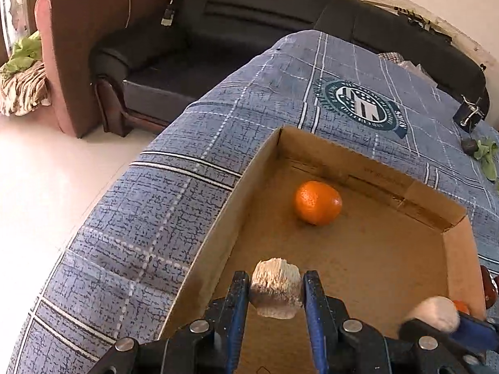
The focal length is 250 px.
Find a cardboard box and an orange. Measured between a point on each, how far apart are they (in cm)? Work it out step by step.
Cardboard box: pixel (398, 246), depth ≈ 19.7 cm
Orange: pixel (317, 201), depth ≈ 16.8 cm
Offset across the image ≈ 8.6 cm
Depth offset = 19.7 − 16.8 = 2.9 cm
Distance = √(offset across the image² + depth offset²) = √(8.6² + 2.9²) = 9.1 cm
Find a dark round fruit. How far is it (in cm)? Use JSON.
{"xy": [468, 144], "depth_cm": 34.6}
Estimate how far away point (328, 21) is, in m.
0.95
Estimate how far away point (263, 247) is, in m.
0.17
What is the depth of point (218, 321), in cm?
8.3
